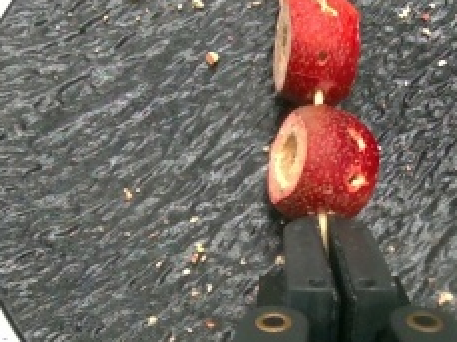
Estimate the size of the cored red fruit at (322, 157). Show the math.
Real size ≈ 2.4 cm
Opposite edges: (322, 107), (322, 211)
Size in the image = 211 - 107 = 104 px
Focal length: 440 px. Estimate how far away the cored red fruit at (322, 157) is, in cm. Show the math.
Distance from the camera = focal length * real size / size in the image = 440 * 2.4 / 104 = 10.2 cm
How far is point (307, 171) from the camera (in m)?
0.09
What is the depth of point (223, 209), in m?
0.12
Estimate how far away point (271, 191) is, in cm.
12.1
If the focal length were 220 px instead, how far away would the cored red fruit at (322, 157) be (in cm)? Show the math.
Distance from the camera = focal length * real size / size in the image = 220 * 2.4 / 104 = 5.1 cm
